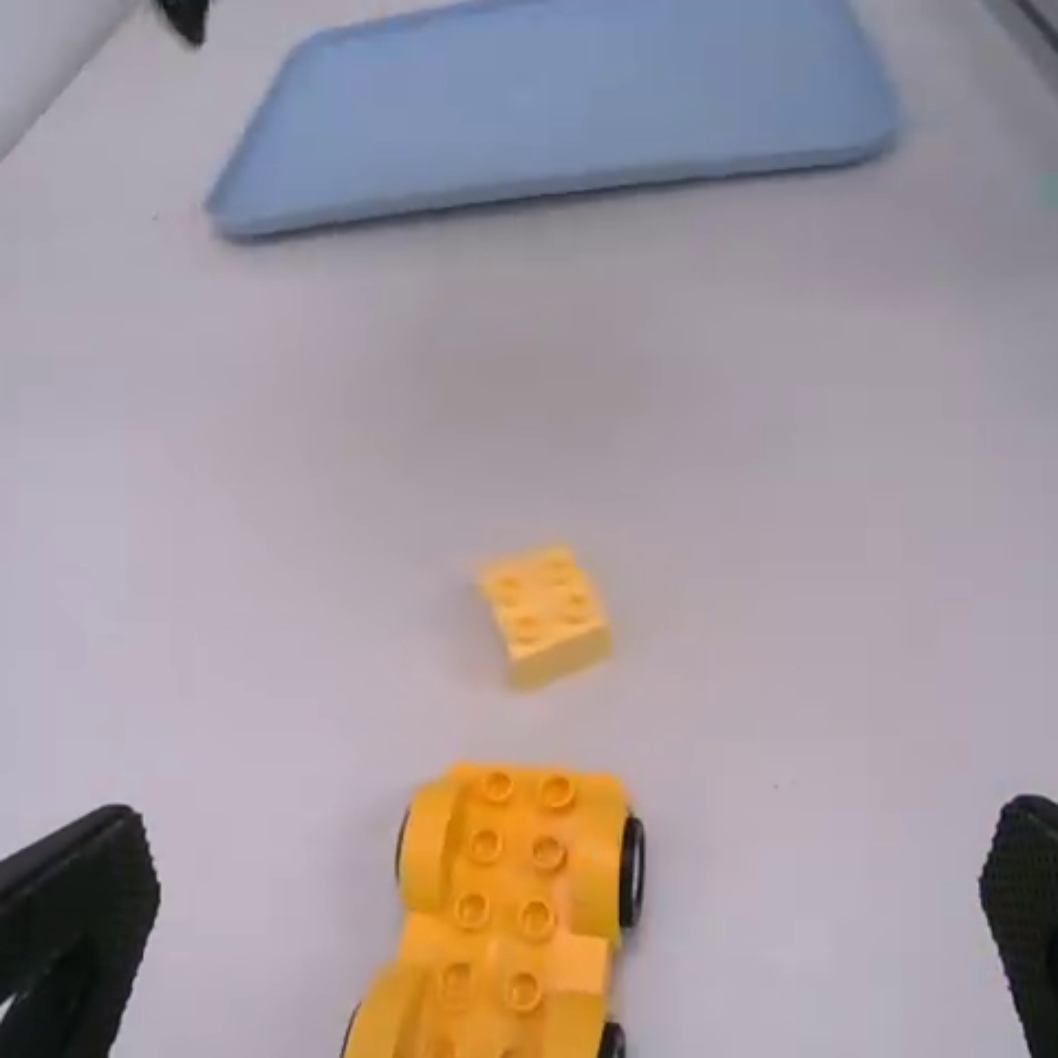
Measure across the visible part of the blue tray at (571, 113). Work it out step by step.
Actual size ~ 38.6 cm
Edges: (243, 136), (877, 56)
Size in the image = sqrt((877 - 243)**2 + (136 - 56)**2) = 639 px
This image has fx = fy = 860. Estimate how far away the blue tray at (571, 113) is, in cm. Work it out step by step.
Distance from the camera = focal length * actual size / size in the image = 860 * 38.6 / 639 = 51.9 cm
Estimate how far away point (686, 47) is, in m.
0.536
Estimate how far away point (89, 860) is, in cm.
8.3
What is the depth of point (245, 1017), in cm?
22.3
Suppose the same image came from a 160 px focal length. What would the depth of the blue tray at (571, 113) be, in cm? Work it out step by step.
Distance from the camera = focal length * actual size / size in the image = 160 * 38.6 / 639 = 9.7 cm
